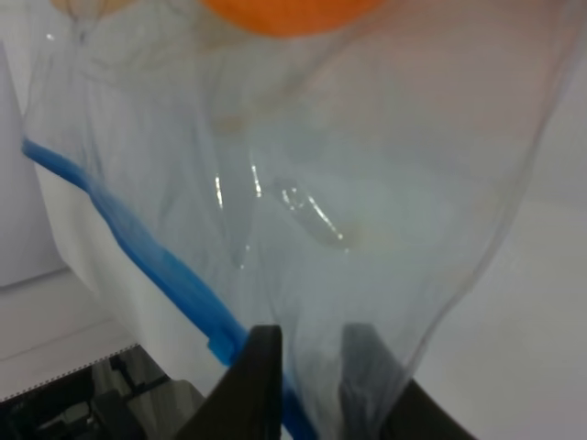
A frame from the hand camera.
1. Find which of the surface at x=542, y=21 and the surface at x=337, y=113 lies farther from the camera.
surface at x=337, y=113
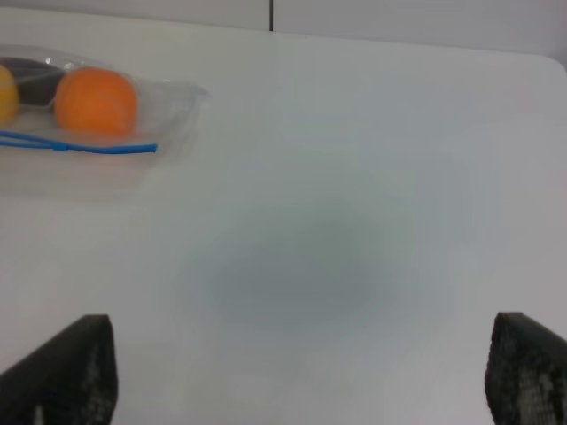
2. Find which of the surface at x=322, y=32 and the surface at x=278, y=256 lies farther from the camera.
surface at x=322, y=32
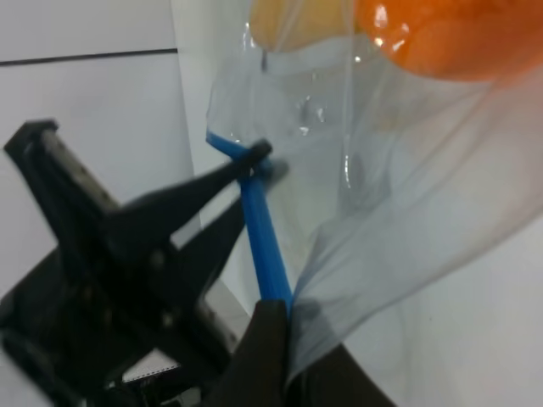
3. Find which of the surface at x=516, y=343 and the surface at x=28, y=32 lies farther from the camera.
surface at x=28, y=32
